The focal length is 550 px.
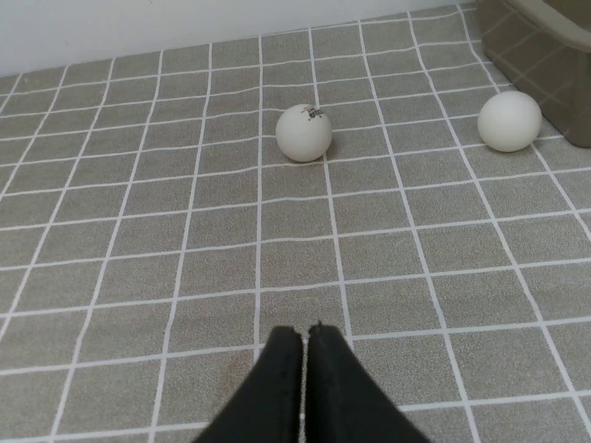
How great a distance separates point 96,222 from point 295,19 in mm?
290

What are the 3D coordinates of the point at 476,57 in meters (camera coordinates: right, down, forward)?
(0.154, -0.139, 0.477)

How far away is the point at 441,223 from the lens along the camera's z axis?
0.331 metres

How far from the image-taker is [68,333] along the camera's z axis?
11.65 inches

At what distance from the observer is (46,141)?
0.443m

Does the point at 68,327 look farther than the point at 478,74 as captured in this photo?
No

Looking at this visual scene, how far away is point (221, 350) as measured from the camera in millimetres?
278

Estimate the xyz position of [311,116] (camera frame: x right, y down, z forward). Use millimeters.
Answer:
(11, -71, 379)

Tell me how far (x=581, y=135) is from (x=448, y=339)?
18.4 centimetres

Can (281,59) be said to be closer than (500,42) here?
No

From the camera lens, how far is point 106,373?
0.275 metres

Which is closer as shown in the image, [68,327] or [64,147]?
[68,327]

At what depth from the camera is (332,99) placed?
17.70 inches

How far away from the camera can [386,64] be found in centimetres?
48.2

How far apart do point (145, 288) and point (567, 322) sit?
0.728ft

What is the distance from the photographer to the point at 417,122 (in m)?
0.415

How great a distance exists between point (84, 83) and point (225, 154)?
0.189 meters

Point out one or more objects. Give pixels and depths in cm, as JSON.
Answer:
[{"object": "tablecloth", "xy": [141, 245], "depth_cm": 34.1}]
